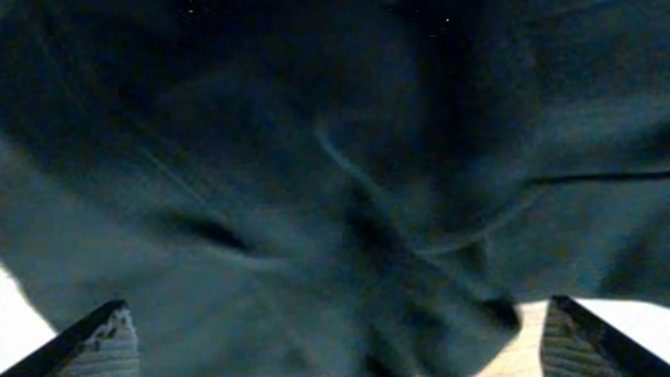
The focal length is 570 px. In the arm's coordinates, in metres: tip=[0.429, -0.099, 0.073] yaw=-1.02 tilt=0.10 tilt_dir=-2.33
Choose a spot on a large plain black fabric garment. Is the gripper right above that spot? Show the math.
Large plain black fabric garment: pixel (351, 77)
Where the gripper would land: (334, 130)
Offset right in the image ~ 0.005 m
Offset up in the image ~ 0.013 m
Image right, in the arm's axes = (cos(yaw), sin(yaw)) = (cos(-1.02), sin(-1.02)) = (0.523, -0.852)
Image up, in the arm's axes = (-sin(yaw), cos(yaw)) = (0.852, 0.523)
Move = offset right * image right + offset up * image up = 0.005 * (0.523, -0.852) + 0.013 * (0.852, 0.523) = (0.014, 0.003) m
New position = tip + move = (0.429, -0.099) + (0.014, 0.003) = (0.443, -0.096) m
Length of the move = sqrt(0.014**2 + 0.003**2) = 0.014 m
Lined up (within 0.02 m)? 0.014 < 0.02, so yes
